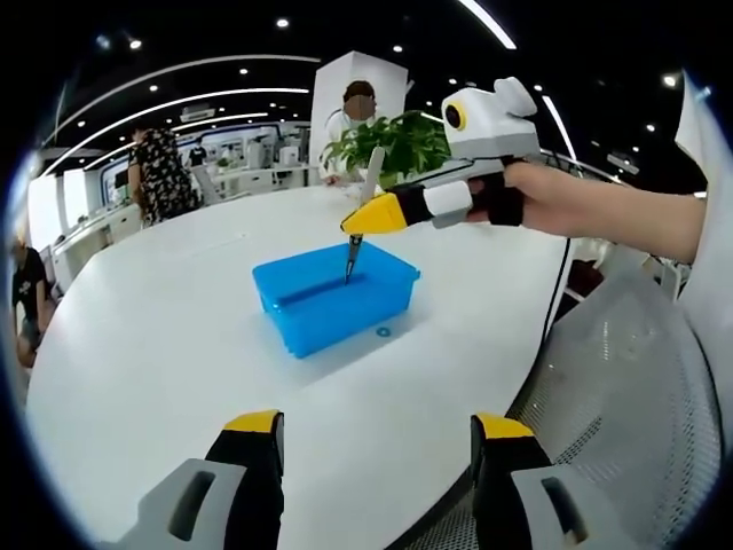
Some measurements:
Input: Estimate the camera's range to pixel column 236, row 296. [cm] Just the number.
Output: 30.1
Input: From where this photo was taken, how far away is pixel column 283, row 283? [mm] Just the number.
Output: 291
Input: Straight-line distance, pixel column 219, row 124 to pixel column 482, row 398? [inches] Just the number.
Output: 224.5
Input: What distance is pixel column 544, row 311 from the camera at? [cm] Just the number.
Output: 33.5
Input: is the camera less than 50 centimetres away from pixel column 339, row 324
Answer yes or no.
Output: Yes.
